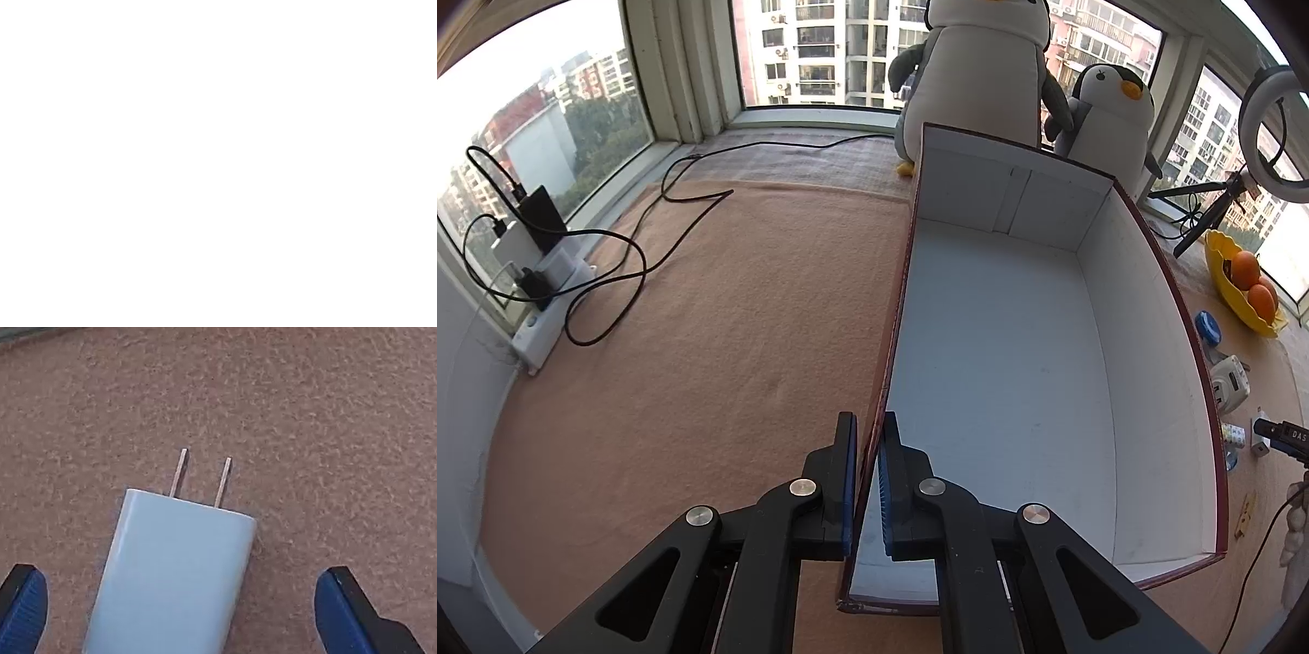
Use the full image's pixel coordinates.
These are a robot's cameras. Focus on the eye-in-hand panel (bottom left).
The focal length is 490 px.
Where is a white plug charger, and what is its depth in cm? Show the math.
Pixel: (177, 529)
Opposite edges: (111, 546), (240, 583)
Span in the image = √((240 - 111)² + (583 - 546)²) = 134 px
Actual span ≈ 3.4 cm
Distance from the camera = focal length × actual span / span in the image = 490 × 3.4 / 134 = 12.4 cm
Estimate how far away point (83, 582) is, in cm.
14.3
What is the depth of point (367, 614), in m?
0.09
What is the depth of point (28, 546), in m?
0.15
